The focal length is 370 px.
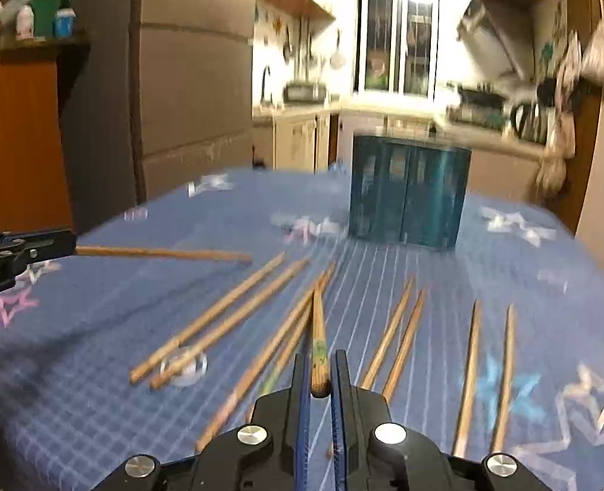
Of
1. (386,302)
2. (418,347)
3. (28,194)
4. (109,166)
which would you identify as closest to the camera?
(418,347)

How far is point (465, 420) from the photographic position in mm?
198

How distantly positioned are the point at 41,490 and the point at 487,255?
0.523 metres

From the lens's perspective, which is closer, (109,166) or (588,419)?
(588,419)

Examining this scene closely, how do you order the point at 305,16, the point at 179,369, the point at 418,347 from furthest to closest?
the point at 305,16
the point at 418,347
the point at 179,369

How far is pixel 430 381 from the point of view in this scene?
0.786ft

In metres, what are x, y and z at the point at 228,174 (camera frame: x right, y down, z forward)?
(-0.172, -0.167, 0.839)

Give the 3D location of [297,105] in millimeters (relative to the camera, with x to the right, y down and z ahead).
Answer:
(-43, -1211, 3016)

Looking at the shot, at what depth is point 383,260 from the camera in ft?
1.389

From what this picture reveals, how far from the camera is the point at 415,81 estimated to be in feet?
10.324

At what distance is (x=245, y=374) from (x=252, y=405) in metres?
0.030

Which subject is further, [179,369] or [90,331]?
[90,331]

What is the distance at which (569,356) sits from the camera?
0.250 meters

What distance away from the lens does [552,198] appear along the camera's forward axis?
1.282 meters

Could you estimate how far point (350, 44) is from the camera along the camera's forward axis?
306.1 cm

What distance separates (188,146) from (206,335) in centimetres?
83.6

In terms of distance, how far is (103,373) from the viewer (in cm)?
23.7

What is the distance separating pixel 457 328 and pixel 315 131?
2180 millimetres

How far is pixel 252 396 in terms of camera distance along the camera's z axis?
0.228 metres

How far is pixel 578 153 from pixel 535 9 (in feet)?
3.817

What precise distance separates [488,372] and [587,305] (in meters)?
0.204

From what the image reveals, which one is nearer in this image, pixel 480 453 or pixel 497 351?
pixel 480 453

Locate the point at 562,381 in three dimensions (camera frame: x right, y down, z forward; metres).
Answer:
(0.207, 0.106, 0.223)
